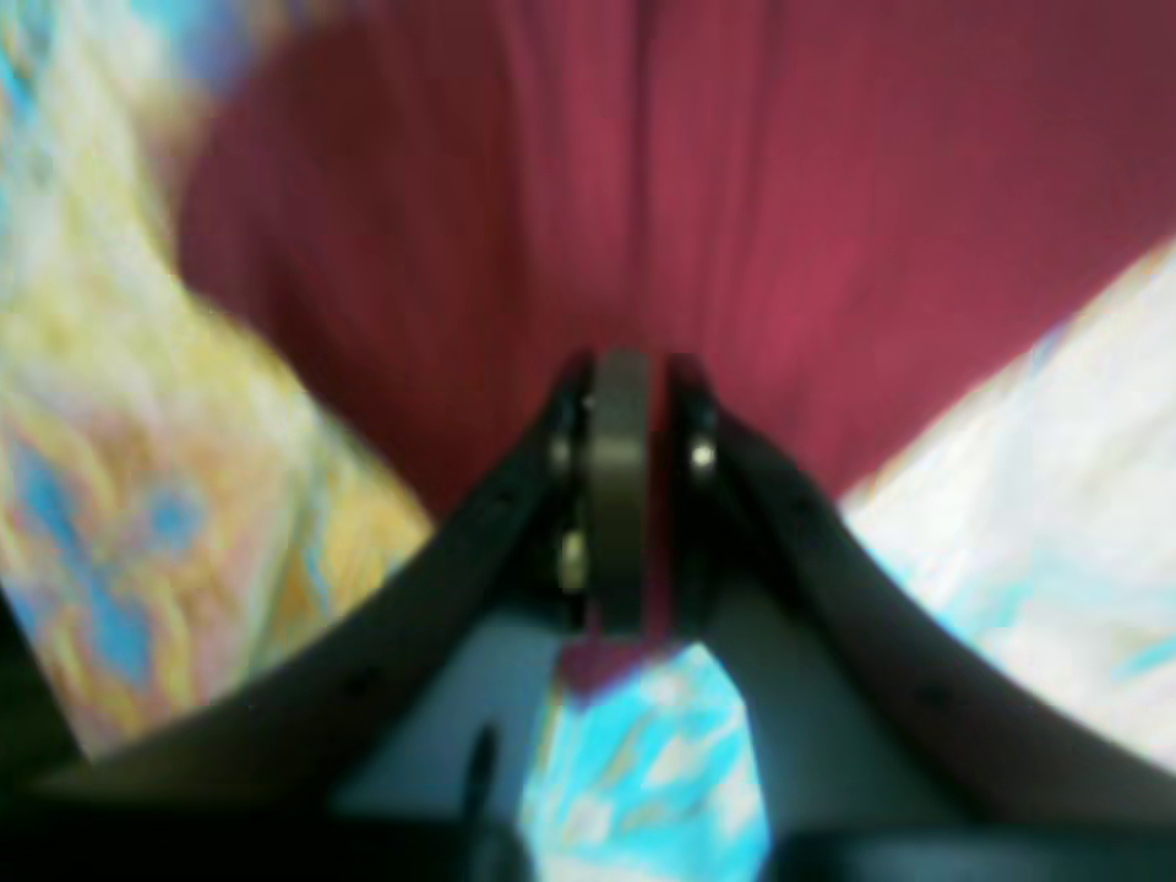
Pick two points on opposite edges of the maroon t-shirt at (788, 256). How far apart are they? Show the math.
Real span ≈ 26.6 cm
Opposite edges: (181, 256), (1138, 256)
Span in the image = 1138 − 181 = 957 px
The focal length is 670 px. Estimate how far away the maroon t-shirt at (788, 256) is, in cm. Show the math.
Distance from the camera = focal length × real span ÷ span in the image = 670 × 26.6 ÷ 957 = 18.6 cm
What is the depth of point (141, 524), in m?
0.18
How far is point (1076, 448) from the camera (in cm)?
18.2
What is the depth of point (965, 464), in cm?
18.2
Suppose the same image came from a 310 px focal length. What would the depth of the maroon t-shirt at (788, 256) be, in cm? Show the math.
Distance from the camera = focal length × real span ÷ span in the image = 310 × 26.6 ÷ 957 = 8.6 cm
